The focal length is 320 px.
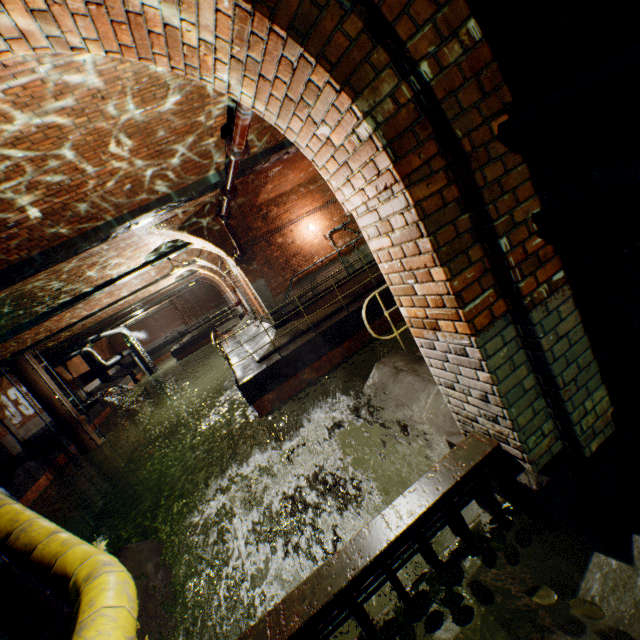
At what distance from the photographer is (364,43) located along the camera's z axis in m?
1.54

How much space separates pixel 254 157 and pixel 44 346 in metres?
17.9

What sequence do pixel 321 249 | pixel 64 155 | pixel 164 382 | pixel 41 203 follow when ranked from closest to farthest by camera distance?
pixel 64 155 < pixel 41 203 < pixel 321 249 < pixel 164 382

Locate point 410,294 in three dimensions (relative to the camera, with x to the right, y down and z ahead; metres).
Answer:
(0.64, -0.18, 2.25)

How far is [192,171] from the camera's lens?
5668 mm

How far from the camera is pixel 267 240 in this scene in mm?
11344

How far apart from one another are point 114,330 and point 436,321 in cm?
3253

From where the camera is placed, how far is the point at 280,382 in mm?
9398

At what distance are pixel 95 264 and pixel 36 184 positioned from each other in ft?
16.9

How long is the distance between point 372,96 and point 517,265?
1.18 m

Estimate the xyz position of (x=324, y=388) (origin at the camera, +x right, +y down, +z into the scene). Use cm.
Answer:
(14, 213, 994)

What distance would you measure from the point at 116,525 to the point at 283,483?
10159 millimetres

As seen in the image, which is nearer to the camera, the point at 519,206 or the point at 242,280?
the point at 519,206

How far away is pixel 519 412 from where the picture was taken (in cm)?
207

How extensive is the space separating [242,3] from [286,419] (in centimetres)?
931

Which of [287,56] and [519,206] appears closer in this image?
[287,56]

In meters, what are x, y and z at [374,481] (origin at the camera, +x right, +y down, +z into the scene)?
(0.58, 1.73, 3.43)

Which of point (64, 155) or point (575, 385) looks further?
point (64, 155)

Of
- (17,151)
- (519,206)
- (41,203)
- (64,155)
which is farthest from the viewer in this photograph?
(41,203)

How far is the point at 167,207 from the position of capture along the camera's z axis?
602cm

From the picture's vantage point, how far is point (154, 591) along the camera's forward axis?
3.42m

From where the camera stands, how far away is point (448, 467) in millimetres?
2346

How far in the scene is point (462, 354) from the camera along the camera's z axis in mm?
2111
